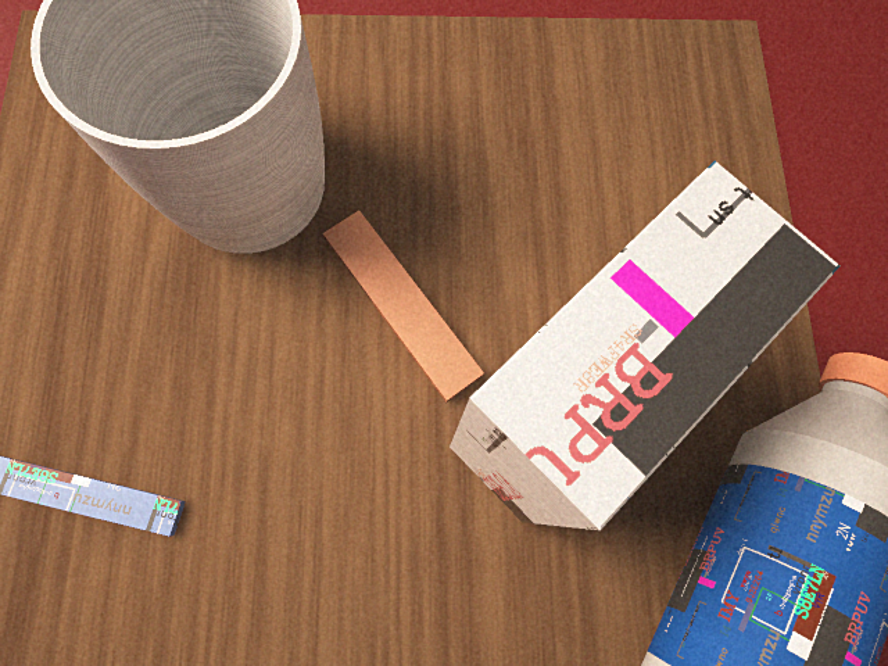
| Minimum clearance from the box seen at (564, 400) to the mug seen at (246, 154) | 12.2 cm |
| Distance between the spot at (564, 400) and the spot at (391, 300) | 15.3 cm |
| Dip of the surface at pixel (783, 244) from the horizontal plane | 0° |
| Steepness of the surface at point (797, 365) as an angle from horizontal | 0° |
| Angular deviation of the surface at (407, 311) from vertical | 90° |
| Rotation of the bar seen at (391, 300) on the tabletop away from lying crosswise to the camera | 54° |
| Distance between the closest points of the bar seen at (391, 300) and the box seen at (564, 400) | 1.3 cm |
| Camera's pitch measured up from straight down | 16° |
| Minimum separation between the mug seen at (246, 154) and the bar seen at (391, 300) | 1.1 cm |
